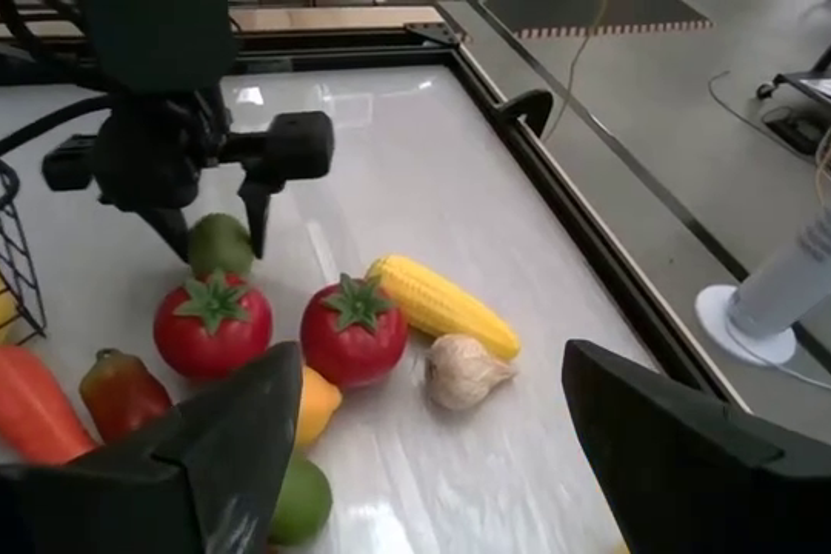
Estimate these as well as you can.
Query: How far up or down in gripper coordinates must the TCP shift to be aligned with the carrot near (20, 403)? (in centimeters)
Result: The gripper's vertical error to the carrot near (20, 403), expressed in its own frame, is 10.6 centimeters down.
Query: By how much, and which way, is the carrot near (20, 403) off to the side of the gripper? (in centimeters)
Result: The arm's lateral step to align the jaws with the carrot near (20, 403) is 21.5 centimeters to the left.
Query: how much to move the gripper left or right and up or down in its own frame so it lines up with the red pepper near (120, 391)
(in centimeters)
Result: The in-plane displacement from the gripper axis to the red pepper near (120, 391) amounts to 16.5 centimeters to the left and 10.6 centimeters down.
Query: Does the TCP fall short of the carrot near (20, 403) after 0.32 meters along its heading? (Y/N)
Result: N
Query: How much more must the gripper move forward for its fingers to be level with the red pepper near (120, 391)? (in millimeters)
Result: The approach-axis offset between the TCP and the red pepper near (120, 391) is 151 millimeters.
